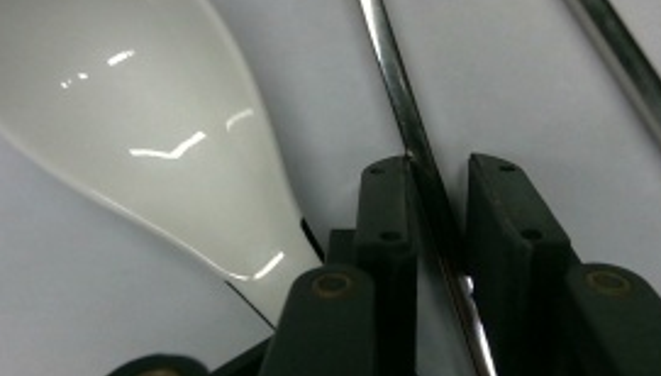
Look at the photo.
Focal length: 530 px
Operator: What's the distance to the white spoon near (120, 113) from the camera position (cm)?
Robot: Its depth is about 9.2cm.
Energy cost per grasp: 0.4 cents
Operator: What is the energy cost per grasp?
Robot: The energy cost per grasp is 0.4 cents.
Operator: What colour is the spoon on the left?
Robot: Off-white
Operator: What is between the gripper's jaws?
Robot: A thin, shiny metal rod-like object is between the jaws.
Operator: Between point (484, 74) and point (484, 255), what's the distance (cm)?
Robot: Around 4.1cm.
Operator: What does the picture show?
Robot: A dark gripper is over a pale surface with a glossy spoon and slim metal pieces on it.
